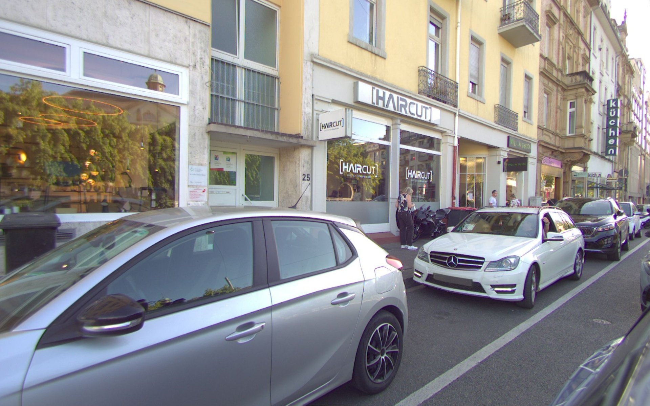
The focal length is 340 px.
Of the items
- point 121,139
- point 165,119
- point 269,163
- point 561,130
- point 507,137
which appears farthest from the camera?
point 561,130

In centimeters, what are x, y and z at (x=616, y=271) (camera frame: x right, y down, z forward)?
(634, 150, 720)

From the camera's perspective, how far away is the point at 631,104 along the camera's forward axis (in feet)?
127

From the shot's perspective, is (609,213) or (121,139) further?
(121,139)

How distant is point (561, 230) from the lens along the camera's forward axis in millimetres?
5498

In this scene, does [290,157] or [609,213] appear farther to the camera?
[609,213]

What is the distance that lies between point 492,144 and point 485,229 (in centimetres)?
1025

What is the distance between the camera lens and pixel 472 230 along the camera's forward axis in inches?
241

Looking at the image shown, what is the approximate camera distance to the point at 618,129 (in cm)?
2867

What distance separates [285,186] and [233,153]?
1.44 m

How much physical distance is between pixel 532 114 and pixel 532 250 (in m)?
15.7

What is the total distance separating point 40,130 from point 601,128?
3730cm

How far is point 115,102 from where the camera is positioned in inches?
242

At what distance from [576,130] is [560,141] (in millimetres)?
1730

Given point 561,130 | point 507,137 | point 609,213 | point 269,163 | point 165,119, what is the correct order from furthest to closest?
point 561,130
point 507,137
point 609,213
point 269,163
point 165,119

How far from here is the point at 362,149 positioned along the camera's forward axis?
16.0m

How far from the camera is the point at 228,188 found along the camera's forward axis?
24.4ft

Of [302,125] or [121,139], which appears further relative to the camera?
[121,139]

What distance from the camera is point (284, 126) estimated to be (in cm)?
812

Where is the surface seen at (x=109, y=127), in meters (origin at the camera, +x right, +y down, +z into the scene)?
(-7.28, -2.40, 11.62)

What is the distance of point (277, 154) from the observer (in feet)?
27.1

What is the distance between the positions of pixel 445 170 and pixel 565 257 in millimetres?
6543

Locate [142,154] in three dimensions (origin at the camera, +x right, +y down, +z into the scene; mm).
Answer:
(-4614, -1124, 8716)
